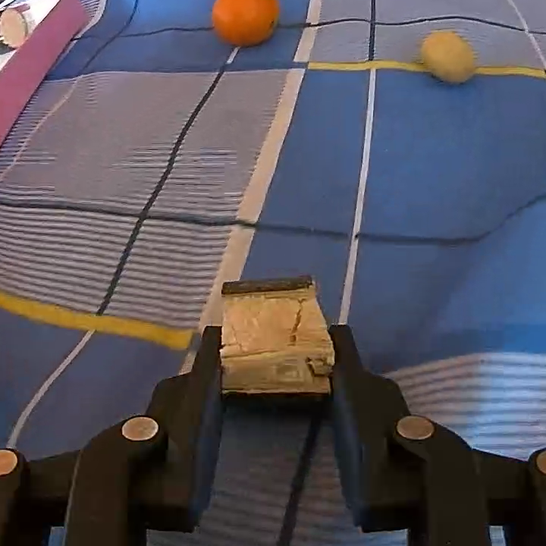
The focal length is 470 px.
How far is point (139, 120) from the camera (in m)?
0.216
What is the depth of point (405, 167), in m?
0.169
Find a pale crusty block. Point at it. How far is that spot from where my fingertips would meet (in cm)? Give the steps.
Where the fingertips would meet: at (278, 343), depth: about 12.9 cm
Pale crusty block: at (276, 345), depth: about 10.4 cm
Ahead = object depth - fingertip depth = 10.4 - 12.9 = -2.5 cm
Right of the fingertips: about -0.1 cm
Down from the fingertips: about -0.7 cm
Straight-line distance = sqrt(ahead^2 + right^2 + down^2) = sqrt((-2.5)^2 + (-0.1)^2 + (-0.7)^2) = 2.6 cm
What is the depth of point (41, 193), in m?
0.190
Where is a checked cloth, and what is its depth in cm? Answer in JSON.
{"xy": [513, 216], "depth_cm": 14.0}
